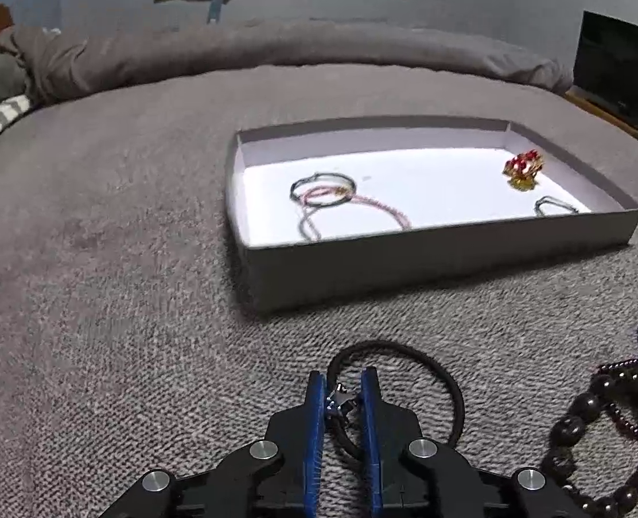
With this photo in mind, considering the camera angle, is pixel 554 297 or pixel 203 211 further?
pixel 203 211

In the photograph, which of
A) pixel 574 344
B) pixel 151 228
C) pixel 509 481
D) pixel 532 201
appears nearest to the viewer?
pixel 509 481

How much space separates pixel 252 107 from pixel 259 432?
1.479 feet

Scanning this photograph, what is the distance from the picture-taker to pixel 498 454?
106 millimetres

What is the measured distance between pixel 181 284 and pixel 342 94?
453 mm

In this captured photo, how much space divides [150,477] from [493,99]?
2.455 ft

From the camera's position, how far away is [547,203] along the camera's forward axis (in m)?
0.254

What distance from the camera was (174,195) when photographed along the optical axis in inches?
10.28

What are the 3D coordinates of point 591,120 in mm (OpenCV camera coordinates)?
(645, -362, 620)

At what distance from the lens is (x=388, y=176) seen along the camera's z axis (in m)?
0.280

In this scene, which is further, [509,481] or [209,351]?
[209,351]

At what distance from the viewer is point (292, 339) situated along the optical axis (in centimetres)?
14.7

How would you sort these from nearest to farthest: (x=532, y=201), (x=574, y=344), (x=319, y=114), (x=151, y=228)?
(x=574, y=344)
(x=151, y=228)
(x=532, y=201)
(x=319, y=114)

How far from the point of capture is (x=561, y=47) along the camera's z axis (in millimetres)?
1354

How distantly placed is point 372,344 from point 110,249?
0.183 meters

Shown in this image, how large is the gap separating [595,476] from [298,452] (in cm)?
13.8

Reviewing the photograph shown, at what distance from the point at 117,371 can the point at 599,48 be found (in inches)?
79.29

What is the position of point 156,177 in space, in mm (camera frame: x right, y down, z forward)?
(-147, -76, 291)

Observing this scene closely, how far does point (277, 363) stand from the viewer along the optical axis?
0.450 feet

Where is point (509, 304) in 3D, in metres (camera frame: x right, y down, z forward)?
(0.095, 0.021, 0.158)

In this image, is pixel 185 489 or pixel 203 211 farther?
pixel 203 211

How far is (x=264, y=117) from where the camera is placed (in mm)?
420

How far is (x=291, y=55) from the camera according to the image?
735 millimetres
